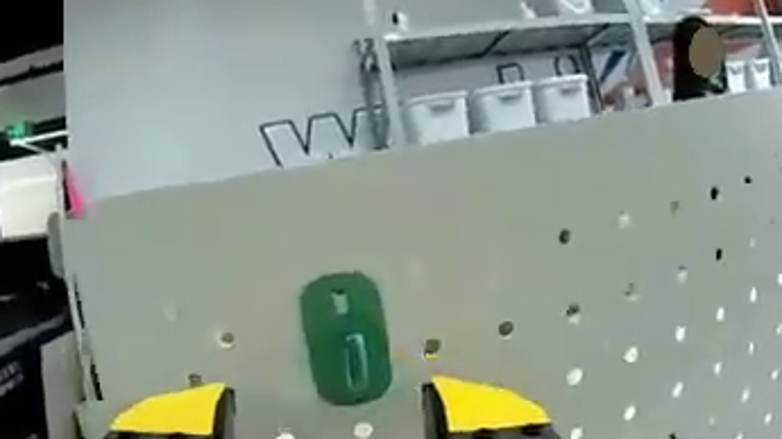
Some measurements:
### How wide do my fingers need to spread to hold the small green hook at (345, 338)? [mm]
25 mm.

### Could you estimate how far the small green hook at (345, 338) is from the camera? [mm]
141 mm.

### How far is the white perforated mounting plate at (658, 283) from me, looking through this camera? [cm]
14.2 cm.

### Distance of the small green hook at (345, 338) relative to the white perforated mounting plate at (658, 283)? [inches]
4.6 in.

